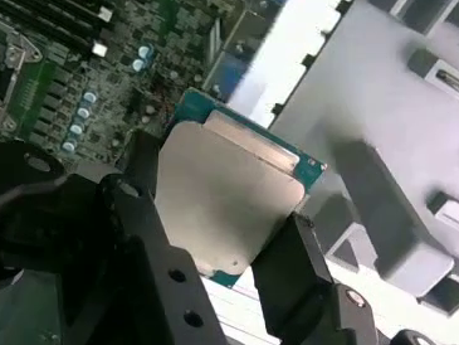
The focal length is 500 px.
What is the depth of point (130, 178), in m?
0.115
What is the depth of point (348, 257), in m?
0.390
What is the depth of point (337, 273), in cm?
43.4
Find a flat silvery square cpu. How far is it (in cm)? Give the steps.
Position in the image: (223, 192)
Edge pixels: (158, 156), (278, 228)
Apparent size = √((278 − 158)² + (228 − 156)²) = 140 px
Actual size ≈ 4.1 cm
Distance = focal length × actual size / apparent size = 500 × 4.1 / 140 = 14.6 cm
